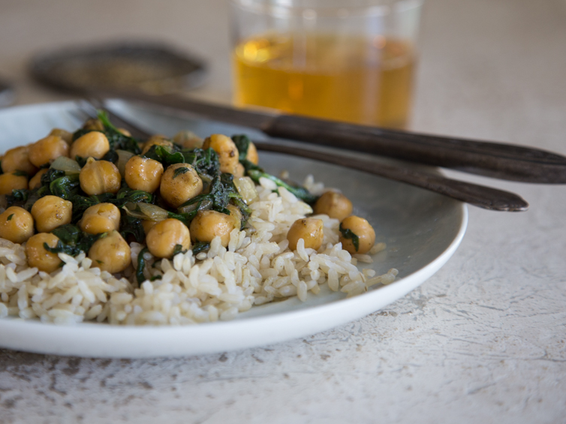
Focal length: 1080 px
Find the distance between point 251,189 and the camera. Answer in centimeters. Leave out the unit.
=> 39.7
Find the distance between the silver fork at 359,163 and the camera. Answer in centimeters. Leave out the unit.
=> 41.8
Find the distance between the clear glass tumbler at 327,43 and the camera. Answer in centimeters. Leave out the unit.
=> 51.0
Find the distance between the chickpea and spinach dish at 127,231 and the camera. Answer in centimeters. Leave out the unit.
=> 37.3
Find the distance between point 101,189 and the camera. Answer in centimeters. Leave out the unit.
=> 38.6
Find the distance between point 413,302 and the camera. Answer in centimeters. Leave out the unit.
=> 37.6
